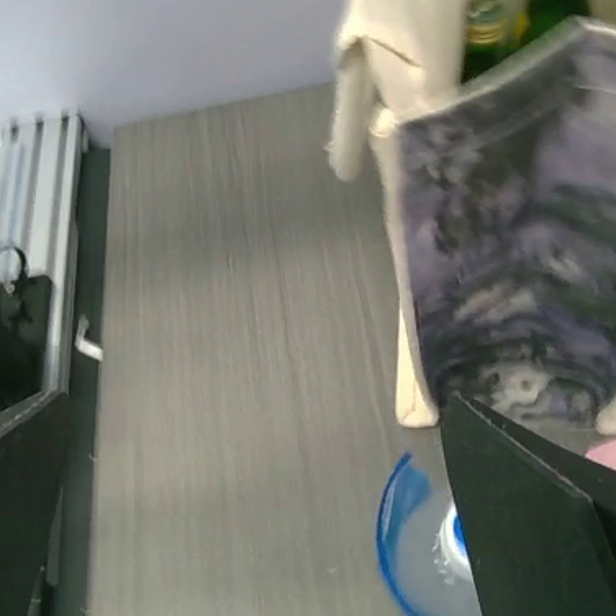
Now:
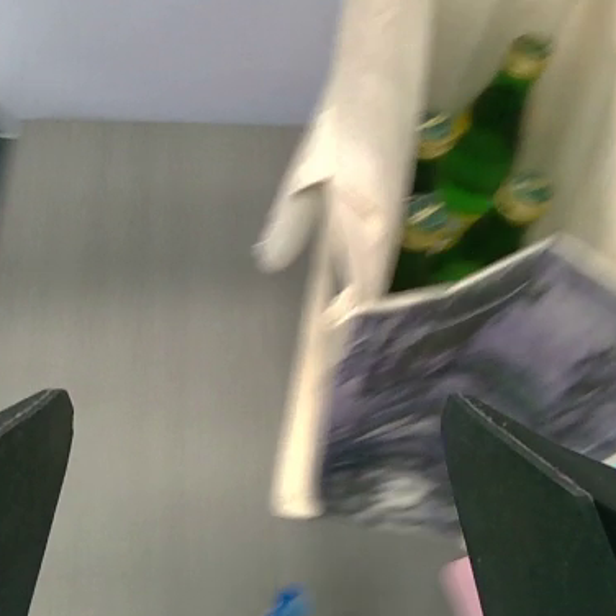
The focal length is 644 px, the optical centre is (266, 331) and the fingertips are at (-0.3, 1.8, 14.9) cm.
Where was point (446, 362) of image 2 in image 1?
[521, 205]
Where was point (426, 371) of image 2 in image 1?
[502, 216]
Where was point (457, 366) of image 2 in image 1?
[535, 209]
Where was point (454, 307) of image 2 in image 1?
[500, 107]
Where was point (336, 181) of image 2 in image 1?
[371, 32]
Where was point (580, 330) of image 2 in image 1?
out of view
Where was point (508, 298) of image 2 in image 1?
[556, 100]
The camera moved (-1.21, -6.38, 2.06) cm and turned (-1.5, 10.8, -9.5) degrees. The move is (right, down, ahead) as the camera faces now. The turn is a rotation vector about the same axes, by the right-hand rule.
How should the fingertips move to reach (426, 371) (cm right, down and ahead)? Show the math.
In image 1: (502, 216)
Lens distortion: small
Without the rotation = (502, 216) rotated by (1.5, -10.8, 9.5) degrees = (389, 234)
Disparity in y = 234 - 371 = -137 px
Pixels from centre = 234 - 331 = -97 px
Depth = (focal length × move down - pixels from centre × move ahead) / disparity = (644 × (-6.38) - (-97) × 2.06) / (-137) = (-4108.72 - (-199.82)) / (-137) = -3908.9 / (-137) = 28.5 cm
Right of the camera = (x - centre x) × depth / focal length = (426 - 266) × 28.5 / 644 = 7.1 cm
Down from the camera = (y - centre y) × depth / focal length = (371 - 331) × 28.5 / 644 = 1.8 cm
Offset = (right, down, depth) - fingertips = (7.1, 1.8, 28.5) - (-0.3, 1.8, 14.9) = (7.4, 0.0, 13.6) cm
Would closing now pinch that exact spot? no
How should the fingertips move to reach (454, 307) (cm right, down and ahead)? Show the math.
In image 1: (500, 107)
Lens distortion: small
Without the rotation = (500, 107) rotated by (1.5, -10.8, 9.5) degrees = (405, 131)
Disparity in y = 131 - 307 = -176 px
Pixels from centre = 131 - 331 = -200 px
Depth = (focal length × move down - pixels from centre × move ahead) / disparity = (644 × (-6.38) - (-200) × 2.06) / (-176) = (-4108.72 - (-412)) / (-176) = -3696.72 / (-176) = 21.0 cm
Right of the camera = (x - centre x) × depth / focal length = (454 - 266) × 21.0 / 644 = 6.1 cm
Down from the camera = (y - centre y) × depth / focal length = (307 - 331) × 21.0 / 644 = -0.8 cm
Offset = (right, down, depth) - fingertips = (6.1, -0.8, 21.0) - (-0.3, 1.8, 14.9) = (6.4, -2.6, 6.1) cm
Would closing now pinch that exact spot? no
